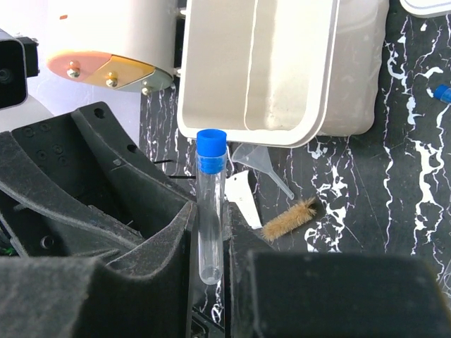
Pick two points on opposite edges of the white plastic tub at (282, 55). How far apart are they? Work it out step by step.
Physical size: about 22.6 cm
Opposite edges: (182, 73), (378, 73)
Size in pixels = 378 - 182 = 196 px
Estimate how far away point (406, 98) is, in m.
0.318
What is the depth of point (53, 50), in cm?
52.2
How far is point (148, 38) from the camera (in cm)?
54.8
